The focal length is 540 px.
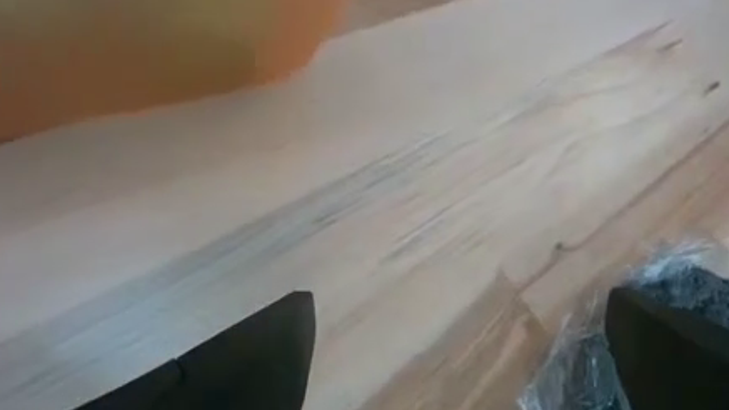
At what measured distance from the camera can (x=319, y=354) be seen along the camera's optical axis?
0.437ft

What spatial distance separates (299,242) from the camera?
144mm

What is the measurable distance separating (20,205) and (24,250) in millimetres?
11

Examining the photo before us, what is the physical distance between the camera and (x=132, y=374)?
121 mm

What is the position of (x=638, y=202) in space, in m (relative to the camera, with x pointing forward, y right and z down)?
(0.186, 0.099, -0.001)

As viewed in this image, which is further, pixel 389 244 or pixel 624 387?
pixel 389 244

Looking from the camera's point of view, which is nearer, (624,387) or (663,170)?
(624,387)

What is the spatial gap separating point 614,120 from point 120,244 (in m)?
0.17

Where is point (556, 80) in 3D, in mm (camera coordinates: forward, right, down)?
(200, 73, -47)

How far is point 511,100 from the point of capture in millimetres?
189

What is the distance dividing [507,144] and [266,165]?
0.08m

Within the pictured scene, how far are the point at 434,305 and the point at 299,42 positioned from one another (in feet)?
0.27

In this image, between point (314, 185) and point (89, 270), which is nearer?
point (89, 270)

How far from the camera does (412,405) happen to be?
0.13 m

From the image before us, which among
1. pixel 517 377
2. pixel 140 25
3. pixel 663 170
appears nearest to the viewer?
pixel 140 25

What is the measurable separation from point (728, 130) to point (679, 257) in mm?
83

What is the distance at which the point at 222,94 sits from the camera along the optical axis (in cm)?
15.7

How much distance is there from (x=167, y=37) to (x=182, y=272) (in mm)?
54

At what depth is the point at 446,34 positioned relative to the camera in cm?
19.4

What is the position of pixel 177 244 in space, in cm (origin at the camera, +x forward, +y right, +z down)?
(13.6, -4.5, 1.0)

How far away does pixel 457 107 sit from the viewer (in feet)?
0.59

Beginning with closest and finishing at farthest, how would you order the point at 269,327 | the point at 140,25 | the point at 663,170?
the point at 269,327, the point at 140,25, the point at 663,170

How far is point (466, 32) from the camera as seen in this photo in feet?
0.65
